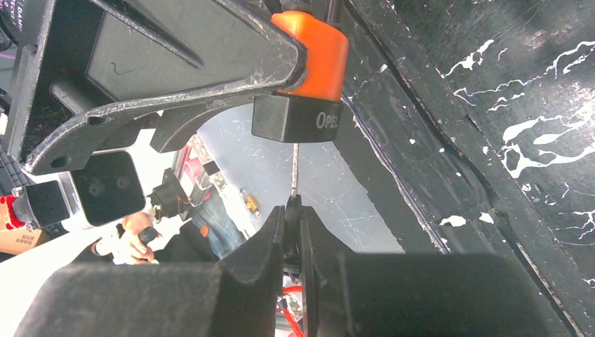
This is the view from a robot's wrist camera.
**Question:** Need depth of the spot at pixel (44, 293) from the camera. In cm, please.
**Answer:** Approximately 3.2 centimeters.

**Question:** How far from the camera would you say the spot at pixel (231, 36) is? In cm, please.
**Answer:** That's 9.6 centimeters.

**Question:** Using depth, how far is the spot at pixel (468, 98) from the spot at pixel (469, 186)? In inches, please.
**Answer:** It comes to 3.3 inches.

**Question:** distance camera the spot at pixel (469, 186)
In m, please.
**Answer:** I'd estimate 0.280 meters.

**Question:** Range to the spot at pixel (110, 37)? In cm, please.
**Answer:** About 11.1 centimeters.

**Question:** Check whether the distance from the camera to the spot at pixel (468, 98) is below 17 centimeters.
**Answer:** No.

